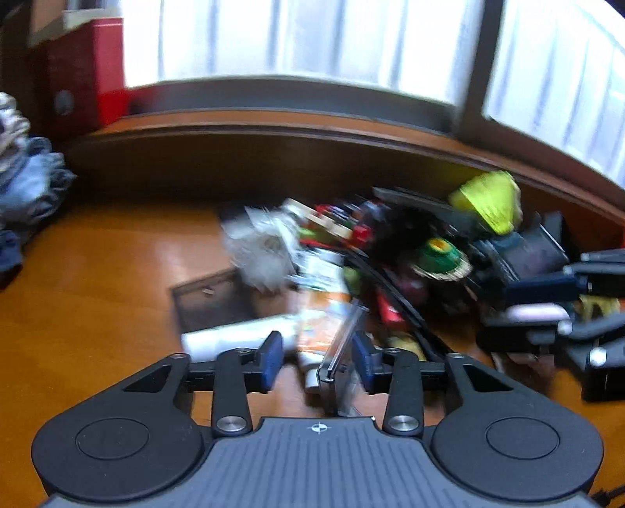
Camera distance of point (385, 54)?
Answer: 42.8 cm
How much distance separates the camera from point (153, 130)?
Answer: 30.2 cm
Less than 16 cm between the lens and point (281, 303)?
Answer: No
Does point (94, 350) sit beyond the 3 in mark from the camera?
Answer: Yes
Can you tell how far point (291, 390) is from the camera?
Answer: 17.8 cm
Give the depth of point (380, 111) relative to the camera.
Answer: 40.6 cm
